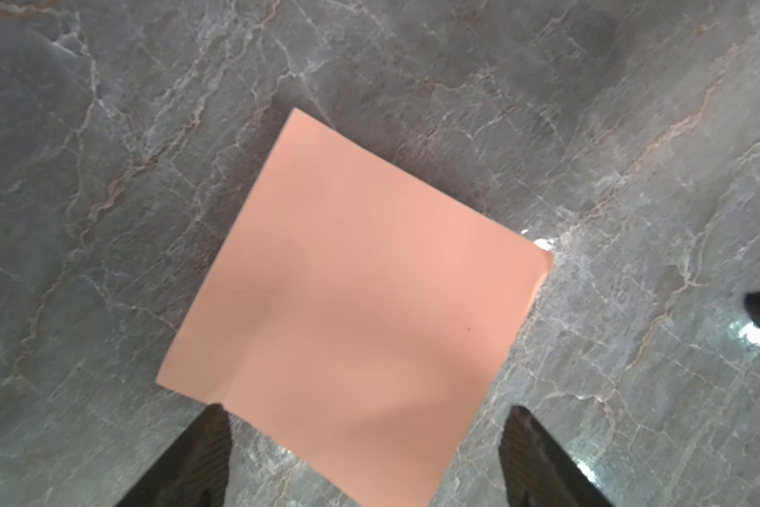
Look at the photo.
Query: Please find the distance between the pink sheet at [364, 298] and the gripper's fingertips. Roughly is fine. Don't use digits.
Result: Three centimetres.
